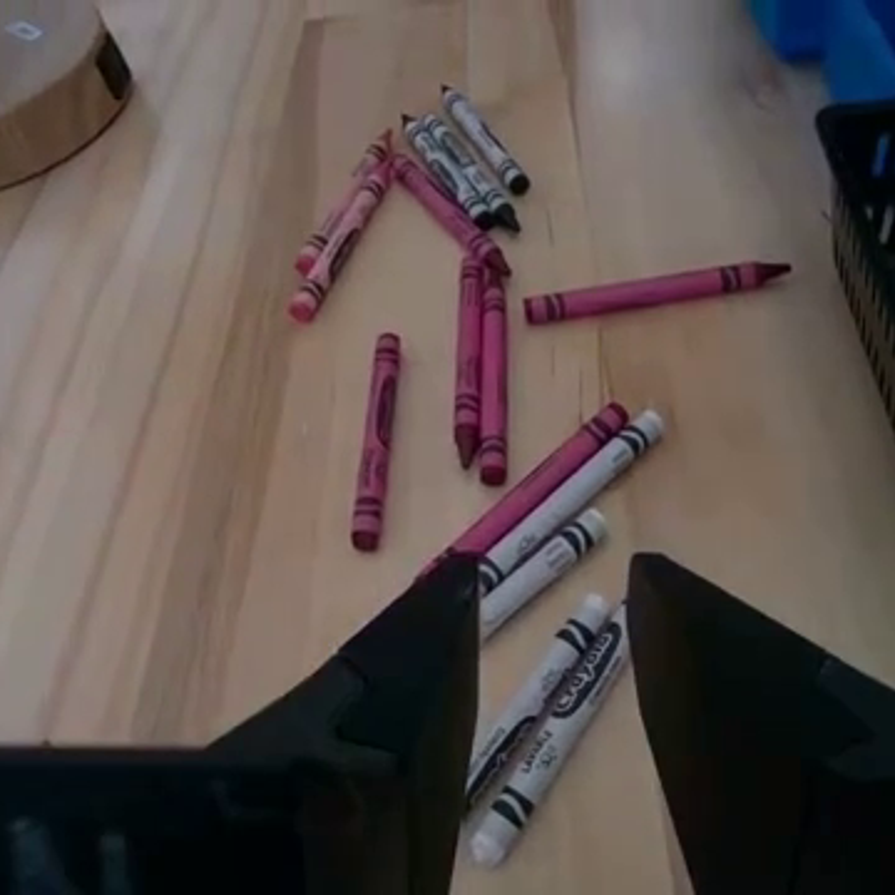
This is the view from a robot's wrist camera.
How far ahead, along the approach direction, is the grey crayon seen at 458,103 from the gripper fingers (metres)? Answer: 0.297 metres
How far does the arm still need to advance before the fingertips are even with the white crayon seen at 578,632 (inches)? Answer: 3.3 inches
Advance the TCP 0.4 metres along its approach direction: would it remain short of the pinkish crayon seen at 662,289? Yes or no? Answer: no
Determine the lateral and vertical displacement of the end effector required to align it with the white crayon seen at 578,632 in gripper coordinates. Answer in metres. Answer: 0.013 metres right / 0.059 metres down
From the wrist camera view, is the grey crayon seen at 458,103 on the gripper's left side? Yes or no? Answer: yes
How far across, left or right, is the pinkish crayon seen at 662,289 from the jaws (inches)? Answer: 1.9 inches right
